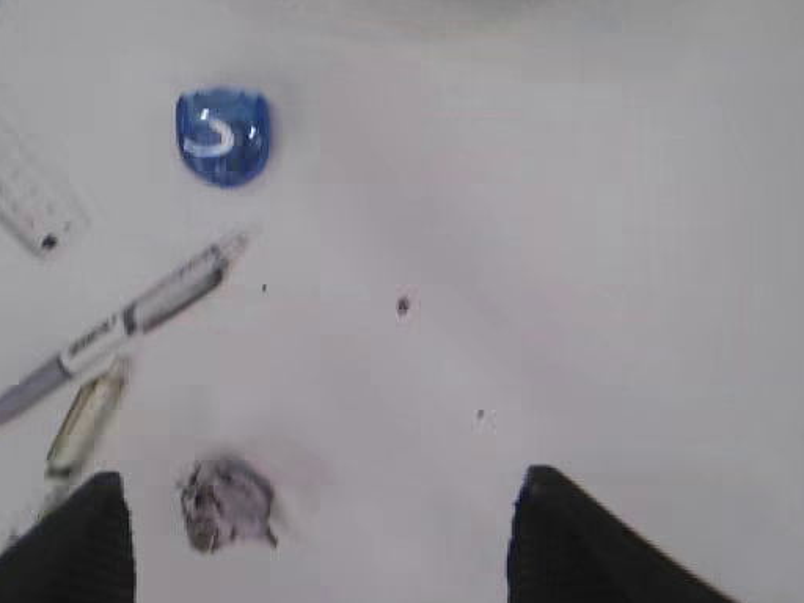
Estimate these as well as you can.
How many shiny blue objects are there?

There is one shiny blue object.

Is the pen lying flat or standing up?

lying flat

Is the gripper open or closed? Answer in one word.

Open

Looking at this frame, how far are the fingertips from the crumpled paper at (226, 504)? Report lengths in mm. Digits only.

202

